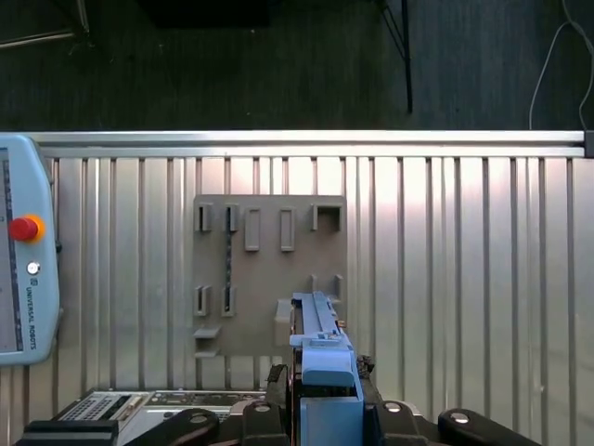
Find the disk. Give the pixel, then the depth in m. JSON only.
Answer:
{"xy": [320, 340], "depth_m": 0.145}

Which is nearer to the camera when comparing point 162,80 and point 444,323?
point 444,323

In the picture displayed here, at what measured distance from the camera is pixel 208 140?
1.651 ft

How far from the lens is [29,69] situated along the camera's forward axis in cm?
132.9

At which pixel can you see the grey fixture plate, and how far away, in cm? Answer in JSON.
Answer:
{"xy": [269, 269], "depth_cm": 49.3}

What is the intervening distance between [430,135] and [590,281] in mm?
302

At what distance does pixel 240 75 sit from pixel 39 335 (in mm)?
1117

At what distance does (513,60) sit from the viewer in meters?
1.357

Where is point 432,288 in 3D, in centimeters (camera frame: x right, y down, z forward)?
(18.7, 8.4, 50.4)

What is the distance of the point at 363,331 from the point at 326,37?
118.1 cm

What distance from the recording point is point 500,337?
503mm

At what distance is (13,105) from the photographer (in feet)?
4.351

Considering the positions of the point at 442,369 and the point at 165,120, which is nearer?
the point at 442,369

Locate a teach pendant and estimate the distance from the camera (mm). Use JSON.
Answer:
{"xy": [23, 259], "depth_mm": 460}

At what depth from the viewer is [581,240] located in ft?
1.657

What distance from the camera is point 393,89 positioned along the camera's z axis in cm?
133.7

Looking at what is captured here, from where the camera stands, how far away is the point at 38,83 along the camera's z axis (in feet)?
4.358

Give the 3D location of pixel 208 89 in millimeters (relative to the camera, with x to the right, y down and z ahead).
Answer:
(-323, -500, 1330)

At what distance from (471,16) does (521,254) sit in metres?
1.234
